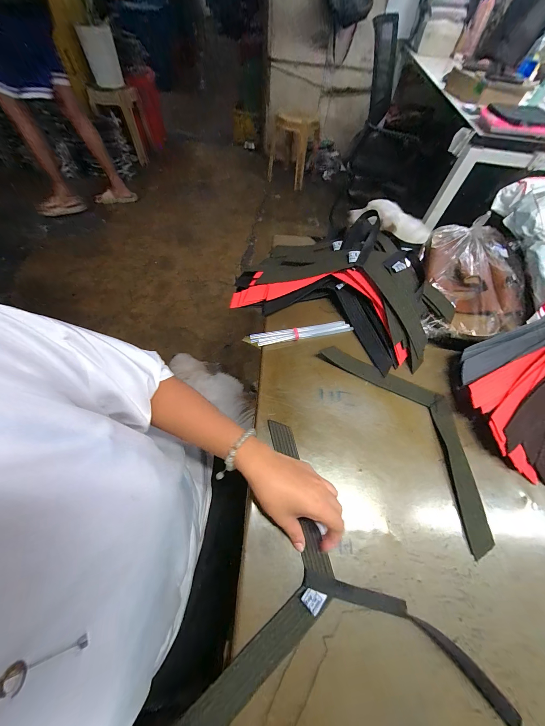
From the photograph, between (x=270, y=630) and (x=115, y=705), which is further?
(x=270, y=630)

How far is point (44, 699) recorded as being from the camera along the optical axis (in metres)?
0.151

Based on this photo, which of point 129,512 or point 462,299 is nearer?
point 129,512

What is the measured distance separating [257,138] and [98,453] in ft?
8.940

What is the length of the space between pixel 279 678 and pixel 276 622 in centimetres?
4.1

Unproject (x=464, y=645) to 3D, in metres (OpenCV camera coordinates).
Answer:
(0.212, 0.311, 0.278)

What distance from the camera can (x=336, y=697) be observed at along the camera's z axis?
0.841 feet

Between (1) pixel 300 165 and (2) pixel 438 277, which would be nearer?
(2) pixel 438 277

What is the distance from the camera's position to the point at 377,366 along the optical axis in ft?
1.468

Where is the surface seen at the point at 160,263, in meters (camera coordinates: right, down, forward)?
(-0.775, -0.687, 1.748)

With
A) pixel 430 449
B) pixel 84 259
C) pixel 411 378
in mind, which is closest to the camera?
pixel 430 449

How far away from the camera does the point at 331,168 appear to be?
7.446 feet

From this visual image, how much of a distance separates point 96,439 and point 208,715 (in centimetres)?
29.5

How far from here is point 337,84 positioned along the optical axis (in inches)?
77.43

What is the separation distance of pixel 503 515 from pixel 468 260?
0.429 metres

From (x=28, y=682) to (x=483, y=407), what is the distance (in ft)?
1.714

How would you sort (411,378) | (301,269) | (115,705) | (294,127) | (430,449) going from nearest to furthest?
(115,705) → (430,449) → (411,378) → (301,269) → (294,127)

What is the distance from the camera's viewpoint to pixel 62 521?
0.544 ft

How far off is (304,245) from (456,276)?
1.053 feet

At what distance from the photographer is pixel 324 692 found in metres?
0.257

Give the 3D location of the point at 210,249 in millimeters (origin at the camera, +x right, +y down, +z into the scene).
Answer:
(-411, -761, 1684)

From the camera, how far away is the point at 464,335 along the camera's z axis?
1.395 feet

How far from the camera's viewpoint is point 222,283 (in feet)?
5.280
